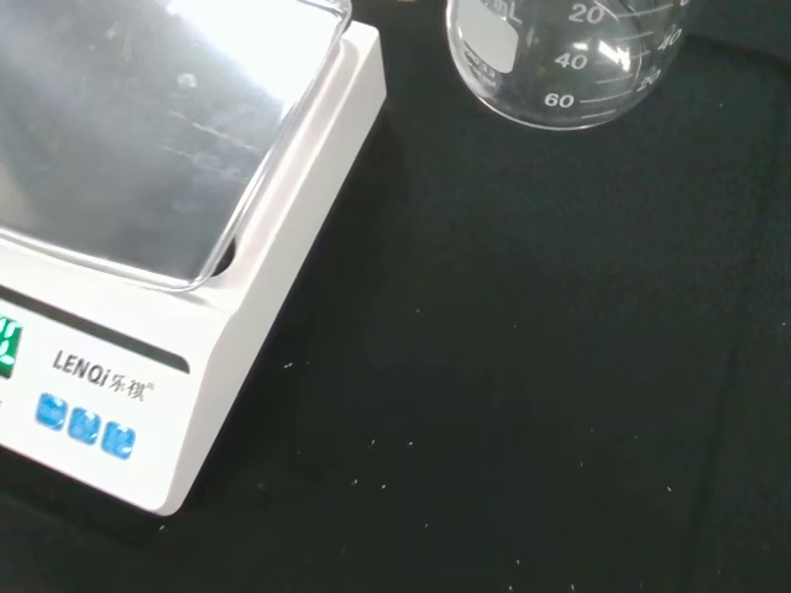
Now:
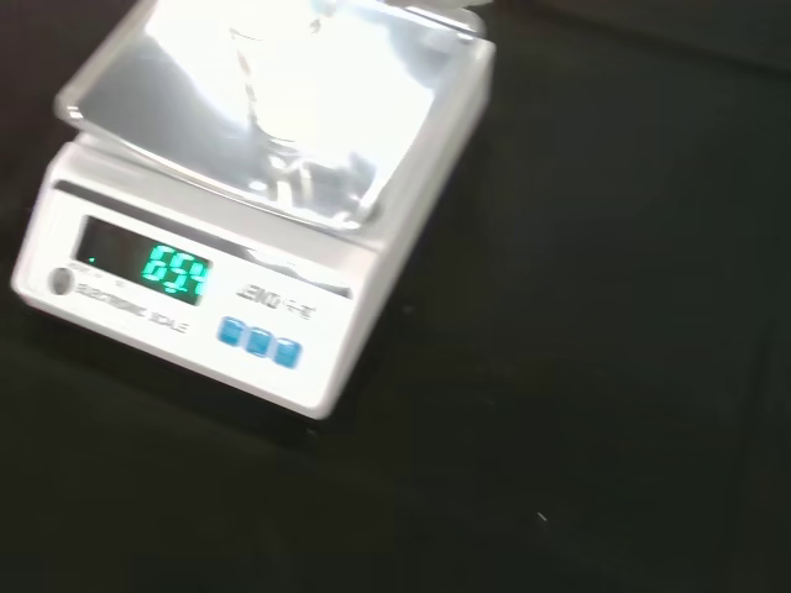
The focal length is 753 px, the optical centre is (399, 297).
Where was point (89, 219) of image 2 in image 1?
out of view
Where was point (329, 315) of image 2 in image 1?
[165, 394]
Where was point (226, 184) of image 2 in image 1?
[34, 235]
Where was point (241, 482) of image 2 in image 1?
out of view
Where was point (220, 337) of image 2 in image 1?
[39, 419]
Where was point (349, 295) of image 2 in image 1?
[186, 369]
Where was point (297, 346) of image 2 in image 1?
[129, 432]
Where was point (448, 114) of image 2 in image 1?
[324, 128]
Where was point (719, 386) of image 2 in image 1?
[661, 460]
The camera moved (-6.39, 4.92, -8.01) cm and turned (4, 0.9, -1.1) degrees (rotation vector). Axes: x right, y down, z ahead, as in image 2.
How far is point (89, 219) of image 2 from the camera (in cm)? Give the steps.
Same point in image 1: out of view, so can't triangulate
Depth ≈ 40.7 cm
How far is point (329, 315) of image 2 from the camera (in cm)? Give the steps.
Same point in image 1: (165, 394)
Lens distortion: small
With the camera's turn undone = (165, 394) rotated by (-4, -0.9, 1.1) degrees = (147, 444)
Disparity in x = 147 - 329 = -182 px
Pixels from centre = 147 - 399 = -252 px
Depth = (focal length × move right - pixels from centre × move ahead) / disparity = (753 × (-6.39) - (-252) × (-8.01)) / (-182) = (-4811.67 - 2018.52) / (-182) = -6830.19 / (-182) = 37.5 cm
